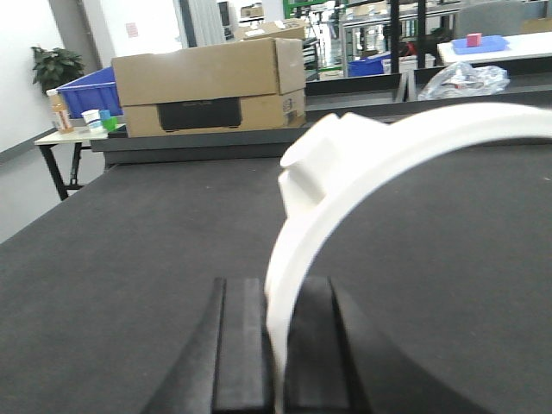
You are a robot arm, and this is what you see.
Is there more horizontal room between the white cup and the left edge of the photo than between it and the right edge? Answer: No
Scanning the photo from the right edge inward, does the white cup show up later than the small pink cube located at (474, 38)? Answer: Yes
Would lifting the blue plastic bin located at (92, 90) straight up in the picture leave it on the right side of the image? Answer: No
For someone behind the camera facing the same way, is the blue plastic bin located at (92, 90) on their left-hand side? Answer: Yes
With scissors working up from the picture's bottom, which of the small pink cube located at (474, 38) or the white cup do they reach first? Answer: The white cup
